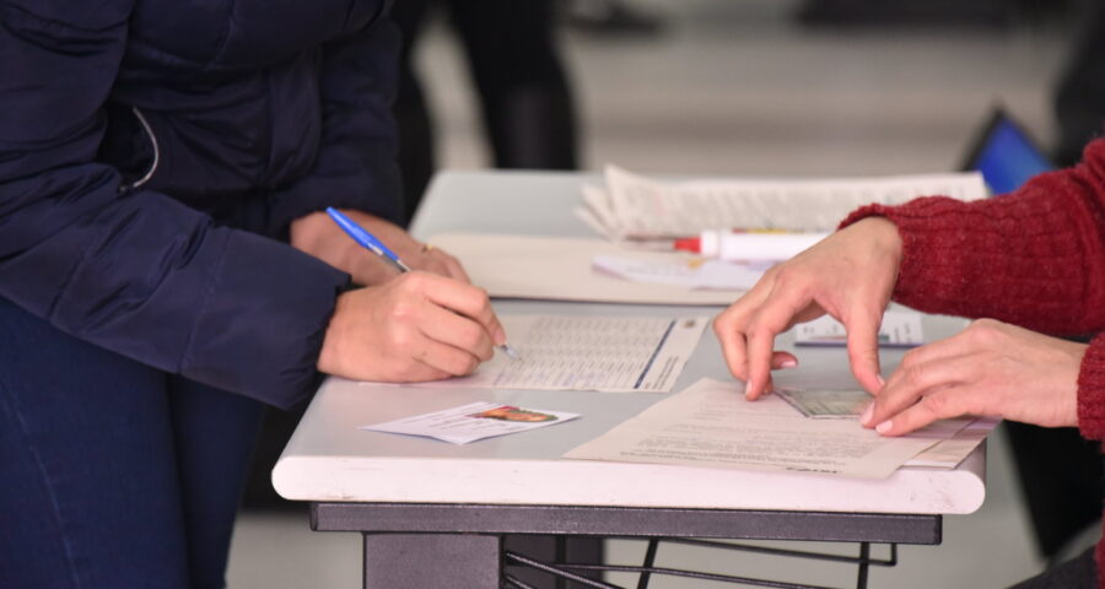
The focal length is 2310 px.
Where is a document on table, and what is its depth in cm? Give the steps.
Position in the image: (755, 438)
Opposite edges: (567, 453), (958, 431)
Size in pixels = sqrt((958 - 567)^2 + (453 - 431)^2) = 392 px
Physical size: about 21.7 cm
Depth = focal length * physical size / size in pixels = 2310 * 21.7 / 392 = 127.9 cm
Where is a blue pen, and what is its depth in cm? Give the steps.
Position in the image: (383, 253)
Opposite edges: (327, 209), (518, 358)
Size in pixels = sqrt((518 - 327)^2 + (358 - 209)^2) = 242 px
Physical size: about 15.6 cm
Depth = focal length * physical size / size in pixels = 2310 * 15.6 / 242 = 148.9 cm
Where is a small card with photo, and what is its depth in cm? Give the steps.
Position in the image: (473, 421)
Opposite edges: (360, 428), (578, 414)
Size in pixels = sqrt((578 - 360)^2 + (428 - 414)^2) = 218 px
Physical size: about 12.5 cm
Depth = focal length * physical size / size in pixels = 2310 * 12.5 / 218 = 132.5 cm
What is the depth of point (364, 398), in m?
1.37
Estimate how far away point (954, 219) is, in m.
1.43
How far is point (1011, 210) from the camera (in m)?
1.45
